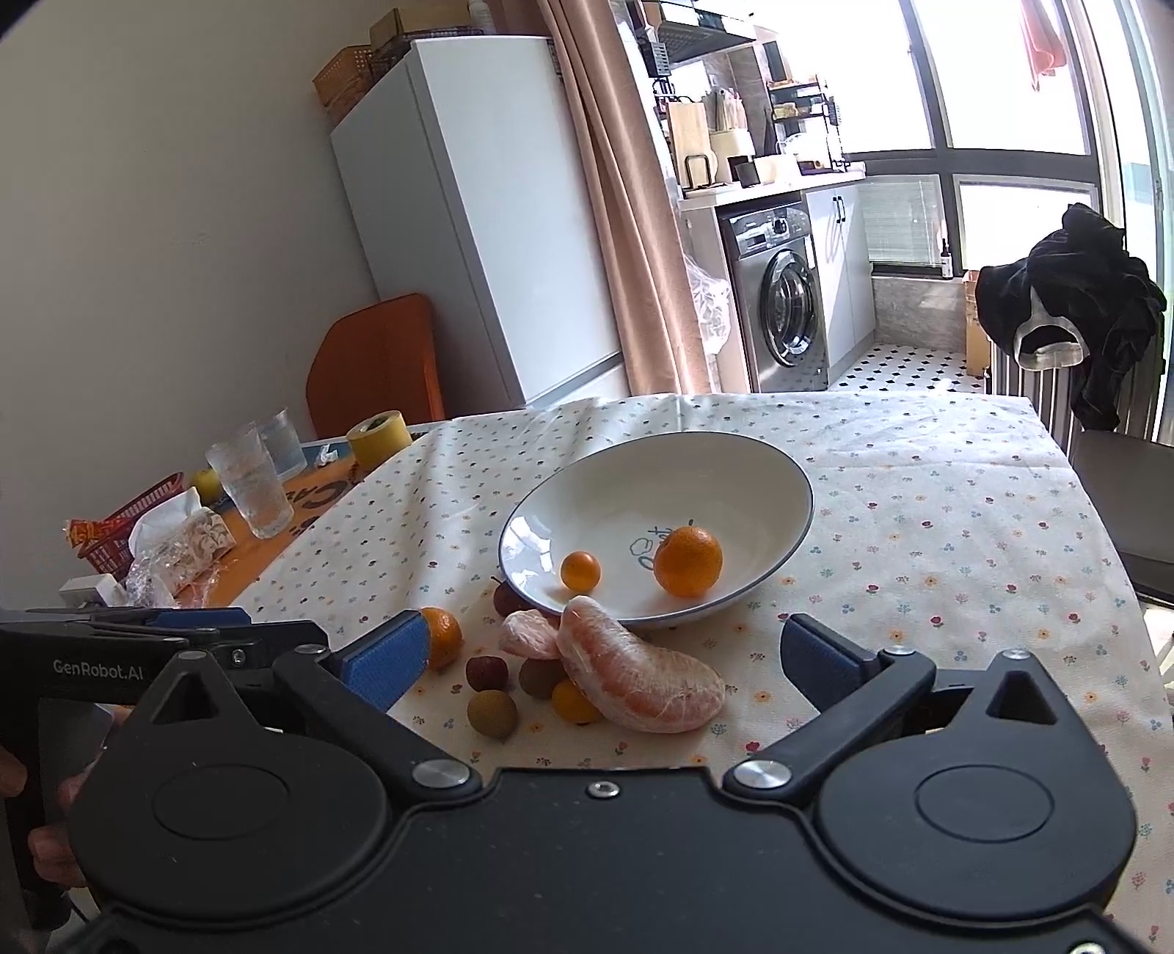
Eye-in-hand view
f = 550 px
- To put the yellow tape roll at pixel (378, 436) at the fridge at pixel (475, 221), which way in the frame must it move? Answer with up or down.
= up
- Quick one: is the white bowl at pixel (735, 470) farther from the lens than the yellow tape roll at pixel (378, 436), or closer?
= closer
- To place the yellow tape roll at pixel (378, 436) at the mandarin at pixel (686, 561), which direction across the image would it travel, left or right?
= right
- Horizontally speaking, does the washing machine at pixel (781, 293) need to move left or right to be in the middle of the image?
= left
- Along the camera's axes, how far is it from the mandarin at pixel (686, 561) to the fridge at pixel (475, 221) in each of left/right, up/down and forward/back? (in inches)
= left: 12.1, up: 22.8, forward: 27.7
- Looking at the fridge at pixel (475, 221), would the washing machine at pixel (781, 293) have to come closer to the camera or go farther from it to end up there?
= closer
